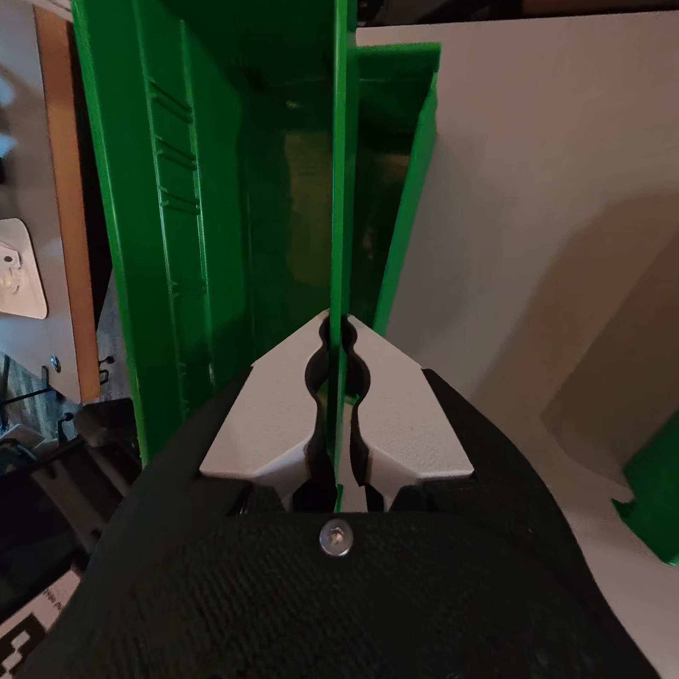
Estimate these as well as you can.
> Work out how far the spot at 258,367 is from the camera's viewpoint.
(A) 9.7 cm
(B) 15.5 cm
A
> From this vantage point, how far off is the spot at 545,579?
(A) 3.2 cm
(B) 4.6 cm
B
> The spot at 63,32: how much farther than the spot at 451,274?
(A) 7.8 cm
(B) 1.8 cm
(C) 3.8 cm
A
